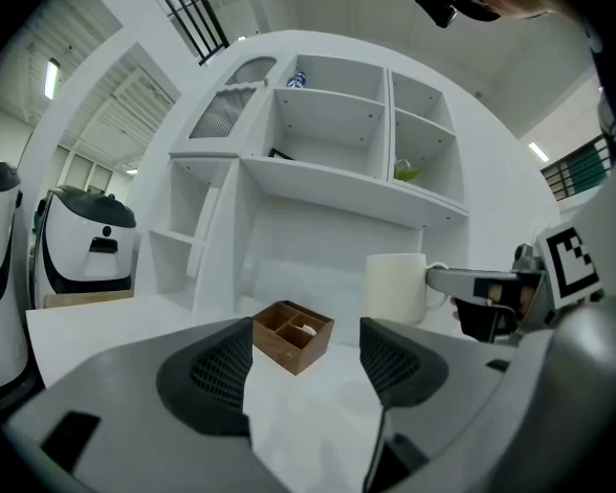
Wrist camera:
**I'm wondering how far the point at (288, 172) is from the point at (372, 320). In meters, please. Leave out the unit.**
0.429

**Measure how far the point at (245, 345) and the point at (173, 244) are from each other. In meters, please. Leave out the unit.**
0.633

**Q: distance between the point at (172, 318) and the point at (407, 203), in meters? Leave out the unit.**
0.783

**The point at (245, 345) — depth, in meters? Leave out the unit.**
0.078

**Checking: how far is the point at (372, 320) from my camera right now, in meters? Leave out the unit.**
0.088

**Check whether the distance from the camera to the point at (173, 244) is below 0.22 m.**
Nope.

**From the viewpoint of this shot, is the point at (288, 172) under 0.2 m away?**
Nope.

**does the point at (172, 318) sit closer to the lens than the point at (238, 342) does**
Nope.

